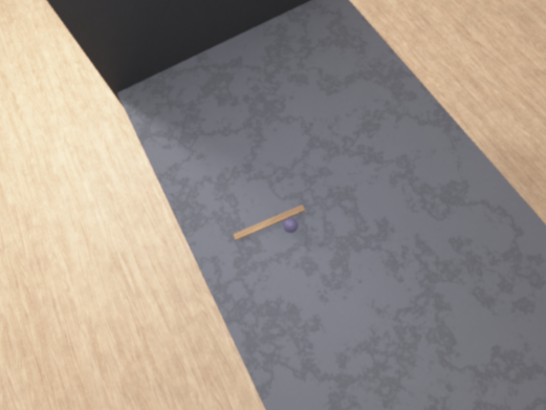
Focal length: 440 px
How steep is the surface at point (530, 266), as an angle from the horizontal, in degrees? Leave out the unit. 0
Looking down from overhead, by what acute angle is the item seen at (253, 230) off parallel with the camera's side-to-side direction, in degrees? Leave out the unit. 22
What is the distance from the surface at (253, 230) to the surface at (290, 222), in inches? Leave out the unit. 4.4
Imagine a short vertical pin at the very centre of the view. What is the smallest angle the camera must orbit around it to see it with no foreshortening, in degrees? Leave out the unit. 65
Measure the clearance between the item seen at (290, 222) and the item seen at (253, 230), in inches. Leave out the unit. 0.5
